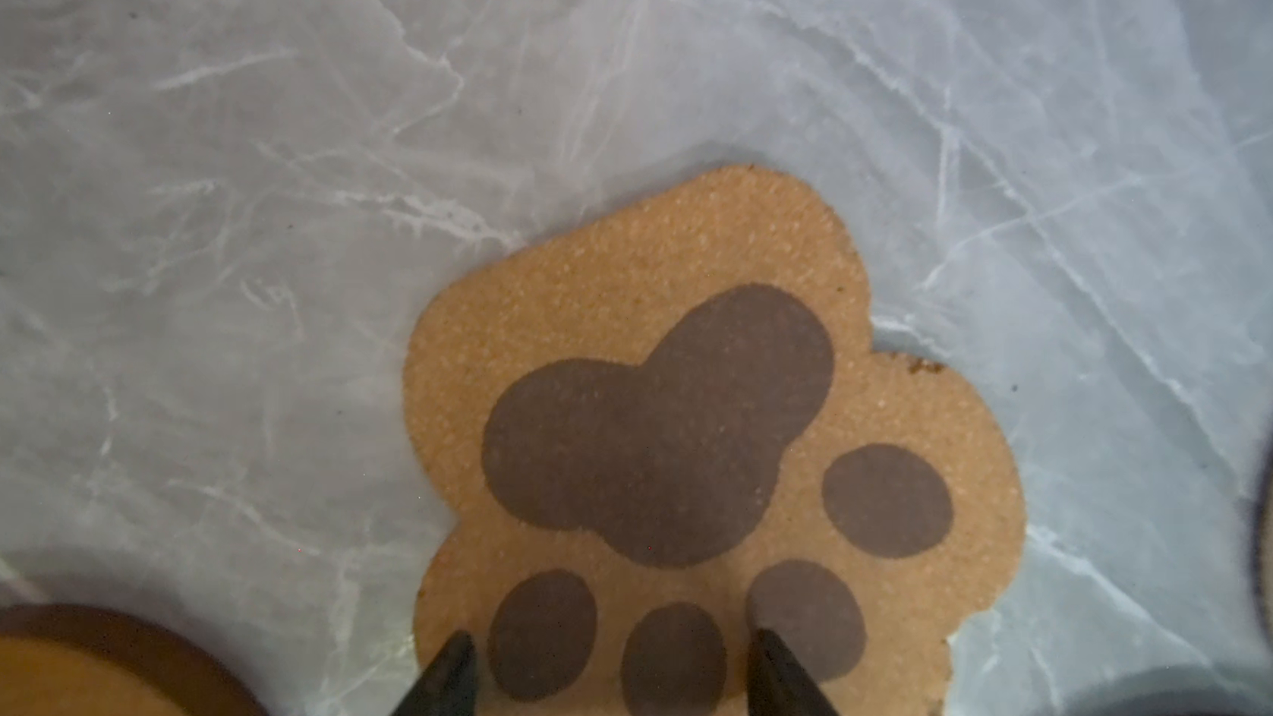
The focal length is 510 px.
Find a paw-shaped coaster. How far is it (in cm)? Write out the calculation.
Location: (699, 473)
Edge pixels: (428, 570), (1003, 441)
Size in pixels = sqrt((1003 - 428)^2 + (570 - 441)^2) = 589 px
Actual size: about 11.1 cm
Distance from the camera = focal length * actual size / size in pixels = 510 * 11.1 / 589 = 9.6 cm
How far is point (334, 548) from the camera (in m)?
0.105
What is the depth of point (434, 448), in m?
0.097
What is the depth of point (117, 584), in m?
0.106
